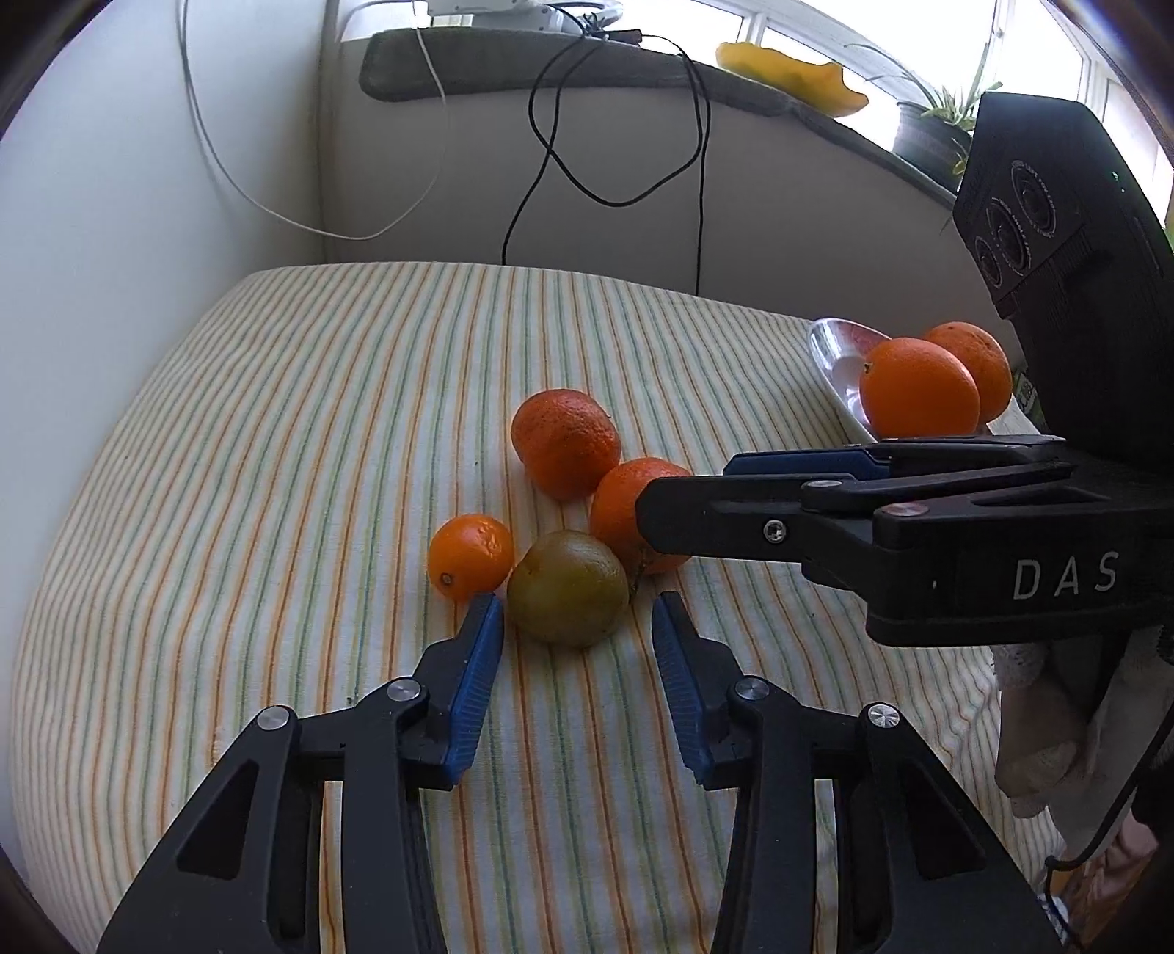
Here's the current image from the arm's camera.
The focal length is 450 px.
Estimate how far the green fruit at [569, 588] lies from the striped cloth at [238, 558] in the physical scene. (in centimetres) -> 11.0
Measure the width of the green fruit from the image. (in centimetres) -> 3.1
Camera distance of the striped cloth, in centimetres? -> 11.7
